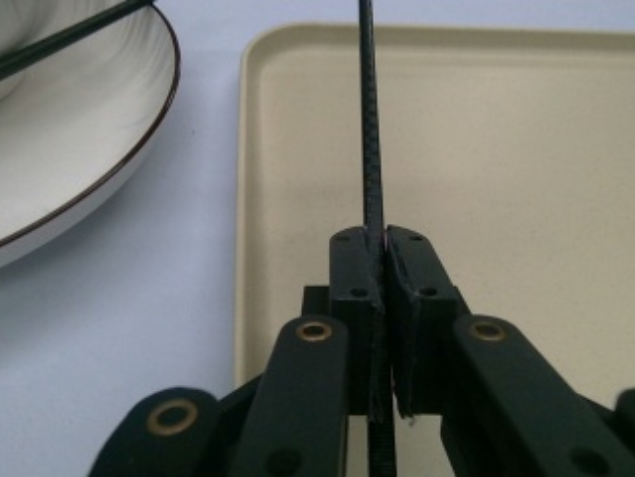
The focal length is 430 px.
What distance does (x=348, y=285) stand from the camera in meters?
0.08

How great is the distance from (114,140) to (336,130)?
8.8 cm

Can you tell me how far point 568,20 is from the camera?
267 millimetres

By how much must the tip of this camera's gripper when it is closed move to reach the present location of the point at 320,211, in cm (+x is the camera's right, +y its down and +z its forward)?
(-1.2, -1.7, 4.5)

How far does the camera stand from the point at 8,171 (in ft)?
0.51

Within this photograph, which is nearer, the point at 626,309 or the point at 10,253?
the point at 10,253

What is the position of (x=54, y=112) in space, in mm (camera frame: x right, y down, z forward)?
(-105, -50, 174)

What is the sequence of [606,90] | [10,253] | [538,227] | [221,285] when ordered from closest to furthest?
[10,253] < [221,285] < [538,227] < [606,90]

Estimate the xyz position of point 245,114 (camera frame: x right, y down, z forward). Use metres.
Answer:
(-0.029, -0.049, 0.171)

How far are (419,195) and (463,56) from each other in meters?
0.11

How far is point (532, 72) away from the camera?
0.736 ft

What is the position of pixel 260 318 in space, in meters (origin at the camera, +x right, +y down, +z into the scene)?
(-0.017, 0.024, 0.132)

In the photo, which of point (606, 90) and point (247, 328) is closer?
point (247, 328)

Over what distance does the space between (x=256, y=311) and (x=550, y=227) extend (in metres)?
0.12

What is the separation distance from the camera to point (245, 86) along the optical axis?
0.18m

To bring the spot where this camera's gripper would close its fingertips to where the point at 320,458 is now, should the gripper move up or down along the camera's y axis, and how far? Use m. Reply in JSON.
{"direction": "down", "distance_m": 0.016}

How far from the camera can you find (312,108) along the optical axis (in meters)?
0.19

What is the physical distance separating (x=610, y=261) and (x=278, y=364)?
146 millimetres

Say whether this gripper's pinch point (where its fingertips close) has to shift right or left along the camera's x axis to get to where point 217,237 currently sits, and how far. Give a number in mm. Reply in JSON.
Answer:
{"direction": "left", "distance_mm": 48}

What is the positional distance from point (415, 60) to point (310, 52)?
5.5 cm

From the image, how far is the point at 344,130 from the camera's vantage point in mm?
186

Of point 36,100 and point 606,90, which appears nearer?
point 36,100

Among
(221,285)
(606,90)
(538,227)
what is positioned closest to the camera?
(221,285)

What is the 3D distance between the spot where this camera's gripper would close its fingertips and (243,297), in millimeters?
37

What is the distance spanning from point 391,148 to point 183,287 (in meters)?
0.10

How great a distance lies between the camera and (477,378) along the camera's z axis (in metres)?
0.06

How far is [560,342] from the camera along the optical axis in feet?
0.44
